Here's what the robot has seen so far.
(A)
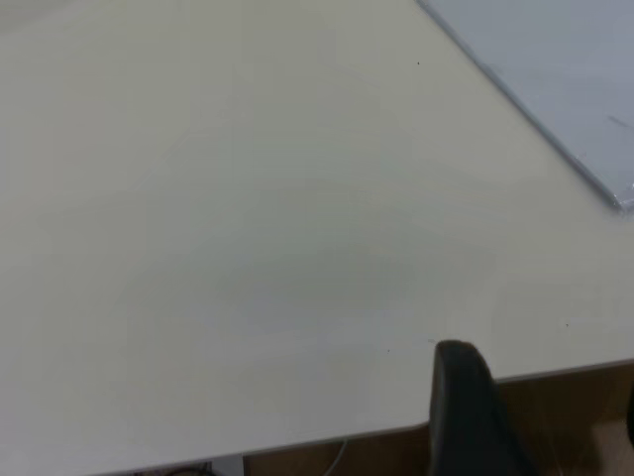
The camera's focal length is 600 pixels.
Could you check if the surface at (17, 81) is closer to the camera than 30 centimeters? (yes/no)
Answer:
No.
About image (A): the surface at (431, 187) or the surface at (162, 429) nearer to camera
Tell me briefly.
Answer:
Closer: the surface at (162, 429)
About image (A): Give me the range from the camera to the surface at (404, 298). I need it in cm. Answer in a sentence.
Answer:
That's 48.9 centimeters.
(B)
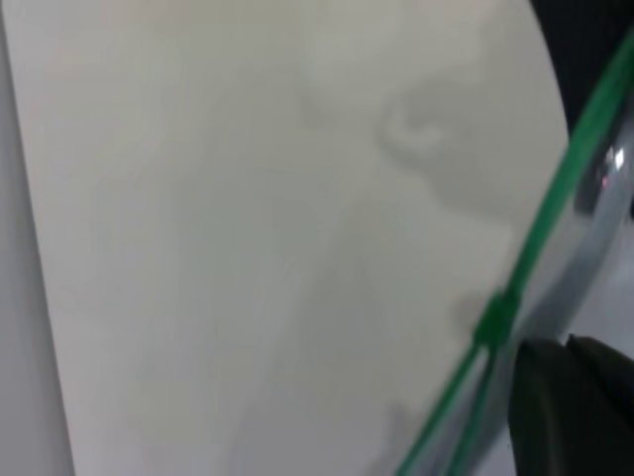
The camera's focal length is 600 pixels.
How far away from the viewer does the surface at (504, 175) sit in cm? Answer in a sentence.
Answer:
It's roughly 26.9 centimeters from the lens.
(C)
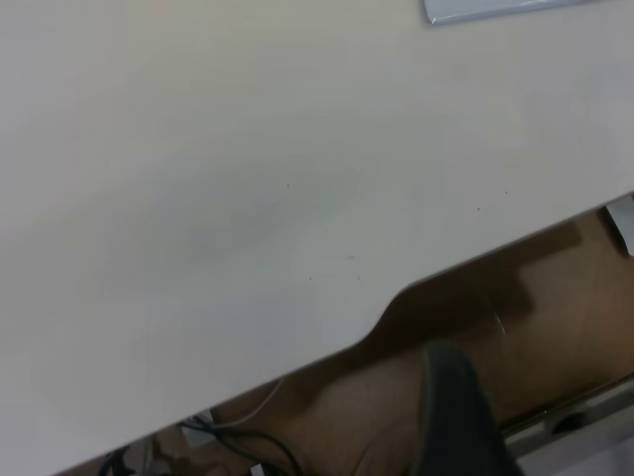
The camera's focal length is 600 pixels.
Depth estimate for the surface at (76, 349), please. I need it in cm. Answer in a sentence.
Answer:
I'd estimate 44.0 centimeters.
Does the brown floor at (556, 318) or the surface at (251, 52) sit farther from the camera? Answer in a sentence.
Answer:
That would be the brown floor at (556, 318).
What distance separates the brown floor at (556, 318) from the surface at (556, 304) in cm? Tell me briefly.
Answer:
2.8 centimeters
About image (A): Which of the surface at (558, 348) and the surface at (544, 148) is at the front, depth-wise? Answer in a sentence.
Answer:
It's the surface at (558, 348).
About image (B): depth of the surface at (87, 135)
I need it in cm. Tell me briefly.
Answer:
About 38.2 centimeters from the camera.
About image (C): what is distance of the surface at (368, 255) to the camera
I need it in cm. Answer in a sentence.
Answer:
Its depth is about 46.0 centimeters.
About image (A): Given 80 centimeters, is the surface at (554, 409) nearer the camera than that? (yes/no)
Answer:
No.
